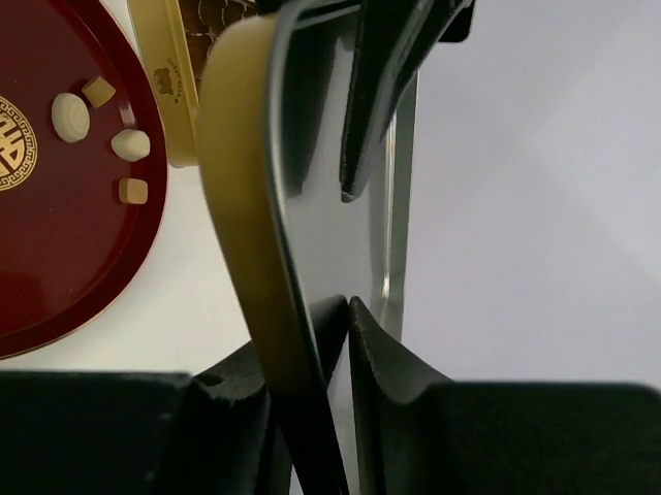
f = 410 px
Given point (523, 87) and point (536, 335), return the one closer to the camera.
point (523, 87)
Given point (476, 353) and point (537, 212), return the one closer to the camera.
point (537, 212)
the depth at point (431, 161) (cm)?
69.4 centimetres
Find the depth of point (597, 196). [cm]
62.8 centimetres
